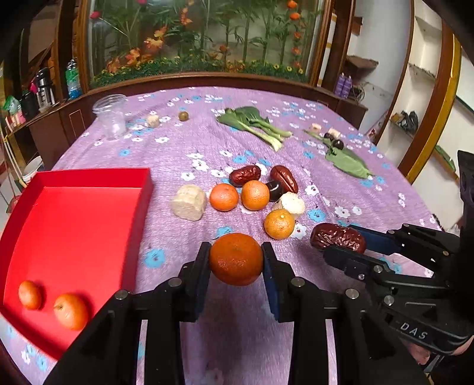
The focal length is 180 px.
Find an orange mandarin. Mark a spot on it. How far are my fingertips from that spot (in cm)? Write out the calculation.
Where the fingertips would meet: at (236, 246), depth ~ 13.1 cm
Orange mandarin: at (236, 258), depth ~ 10.0 cm
Ahead = object depth - fingertip depth = 10.0 - 13.1 = -3.1 cm
Right of the fingertips ~ 0.0 cm
Down from the fingertips ~ -0.1 cm
Straight-line distance = sqrt(ahead**2 + right**2 + down**2) = sqrt((-3.1)**2 + 0.0**2 + (-0.1)**2) = 3.1 cm
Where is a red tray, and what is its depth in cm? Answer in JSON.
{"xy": [89, 237], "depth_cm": 15.7}
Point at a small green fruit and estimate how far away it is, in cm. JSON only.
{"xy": [184, 115], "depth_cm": 37.0}
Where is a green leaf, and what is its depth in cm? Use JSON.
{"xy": [348, 163], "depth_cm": 32.1}
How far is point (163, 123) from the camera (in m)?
0.371
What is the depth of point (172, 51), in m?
0.893
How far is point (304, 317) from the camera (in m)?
0.055
